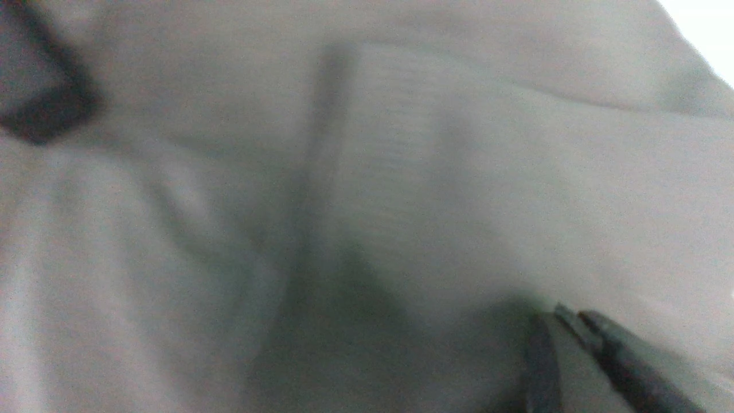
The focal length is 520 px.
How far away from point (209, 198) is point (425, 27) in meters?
0.088

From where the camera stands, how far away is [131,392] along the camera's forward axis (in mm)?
156

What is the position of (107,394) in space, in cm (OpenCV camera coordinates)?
(-7.7, 5.4, 15.6)

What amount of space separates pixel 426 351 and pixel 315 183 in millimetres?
61

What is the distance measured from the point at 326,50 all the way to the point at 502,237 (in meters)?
0.080

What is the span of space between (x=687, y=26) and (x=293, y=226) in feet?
0.479

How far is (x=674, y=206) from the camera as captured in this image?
0.167 meters

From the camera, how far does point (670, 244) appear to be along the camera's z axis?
0.166m

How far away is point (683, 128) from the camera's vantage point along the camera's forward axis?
0.169 metres

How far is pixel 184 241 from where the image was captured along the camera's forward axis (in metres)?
0.159

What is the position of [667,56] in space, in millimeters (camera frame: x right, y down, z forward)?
(100, -52, 172)

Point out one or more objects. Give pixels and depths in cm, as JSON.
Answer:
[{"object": "shirt", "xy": [367, 172], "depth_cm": 16.4}]

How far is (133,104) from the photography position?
159 millimetres

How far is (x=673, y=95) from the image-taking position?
0.560 feet

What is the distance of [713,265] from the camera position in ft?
0.548
